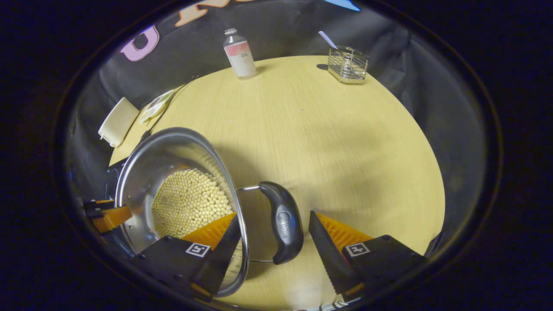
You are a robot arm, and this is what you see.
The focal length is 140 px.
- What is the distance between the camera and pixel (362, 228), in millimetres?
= 129
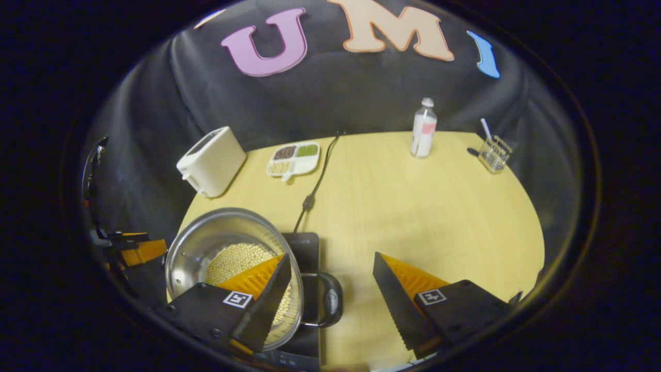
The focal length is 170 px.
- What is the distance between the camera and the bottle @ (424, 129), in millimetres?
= 358
